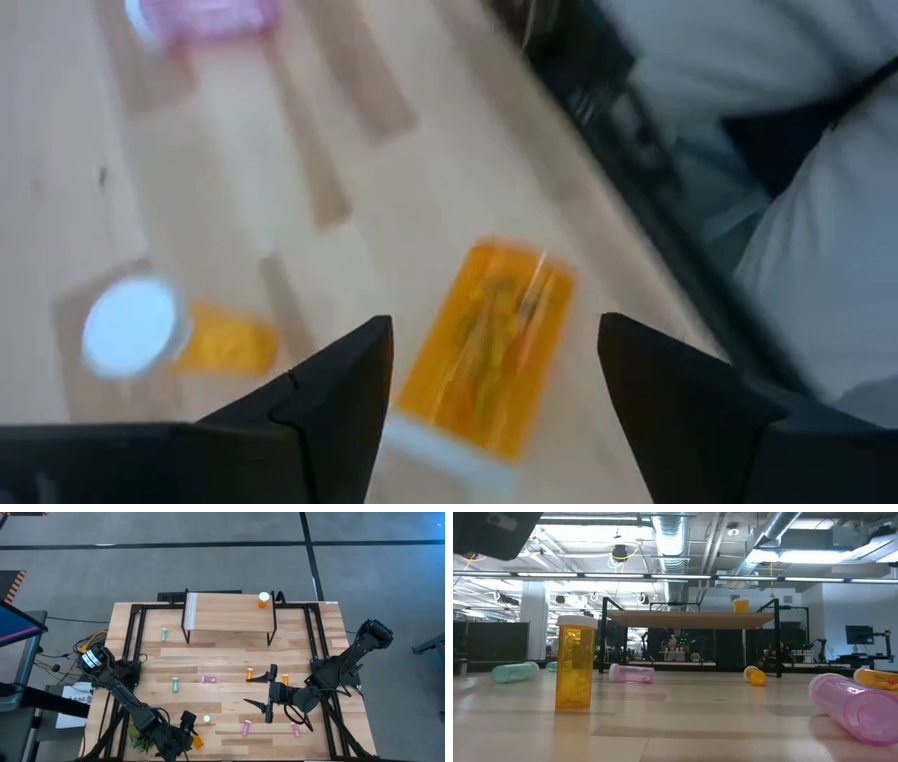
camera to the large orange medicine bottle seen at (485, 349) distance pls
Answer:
6.5 inches
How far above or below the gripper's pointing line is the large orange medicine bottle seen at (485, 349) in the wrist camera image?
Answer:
down: 1.3 inches
